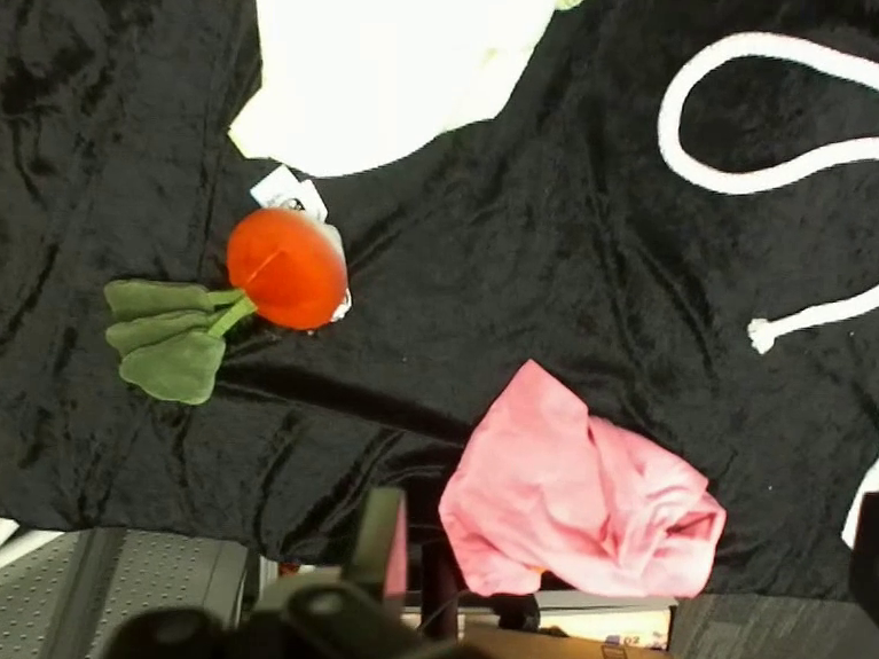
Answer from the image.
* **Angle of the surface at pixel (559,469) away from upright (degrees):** 76
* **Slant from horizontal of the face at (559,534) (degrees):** 34
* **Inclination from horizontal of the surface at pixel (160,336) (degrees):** 29
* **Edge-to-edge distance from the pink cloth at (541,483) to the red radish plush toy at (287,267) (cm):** 15
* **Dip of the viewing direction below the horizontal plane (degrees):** 66
